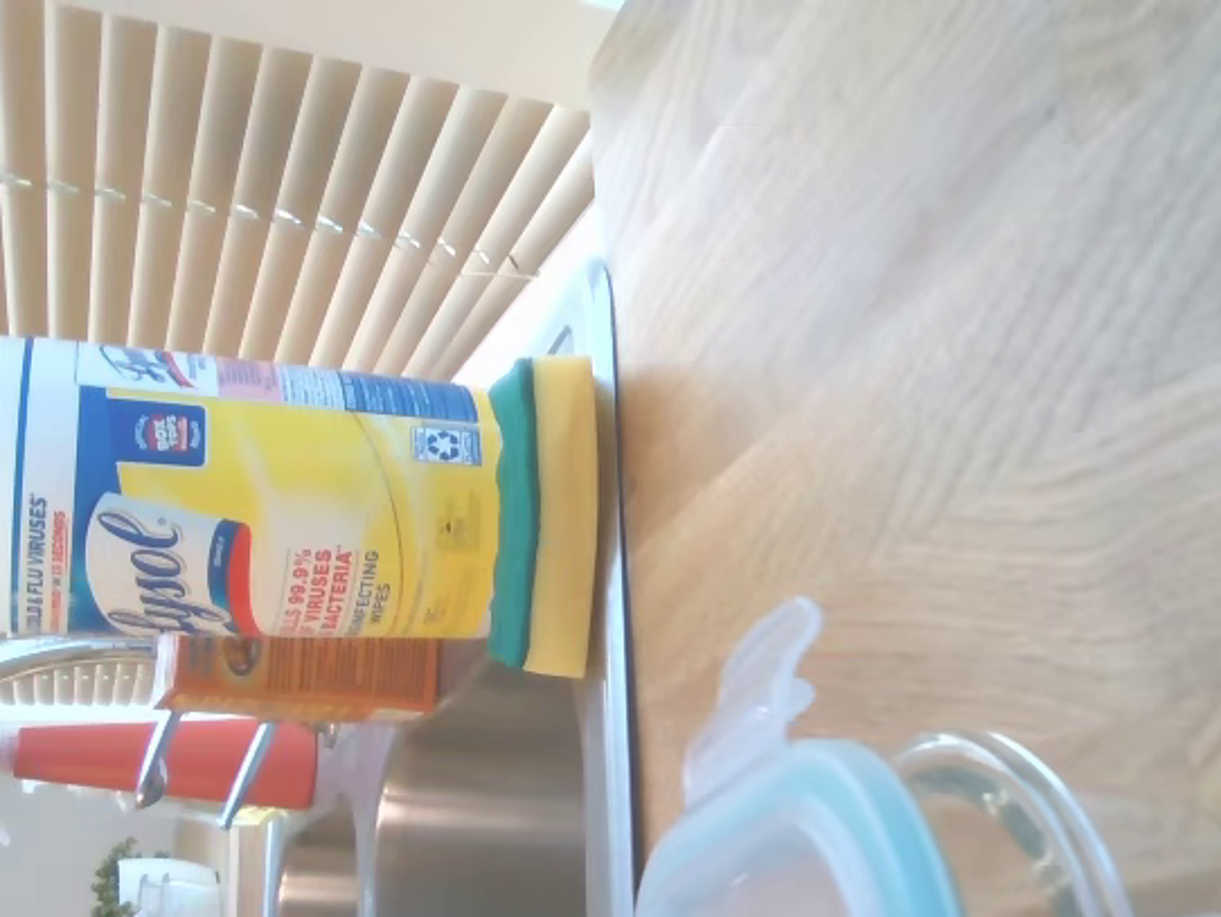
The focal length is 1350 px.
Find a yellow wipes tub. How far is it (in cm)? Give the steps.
Pixel: (203, 494)
Edges: (265, 633), (267, 363)
Span in the image = √((267 − 265)² + (633 − 363)²) = 270 px
Actual span ≈ 10.1 cm
Depth = focal length × actual span ÷ span in the image = 1350 × 10.1 ÷ 270 = 50.5 cm
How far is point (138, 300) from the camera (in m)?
0.747
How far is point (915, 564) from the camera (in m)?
0.288
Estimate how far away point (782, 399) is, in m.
0.347
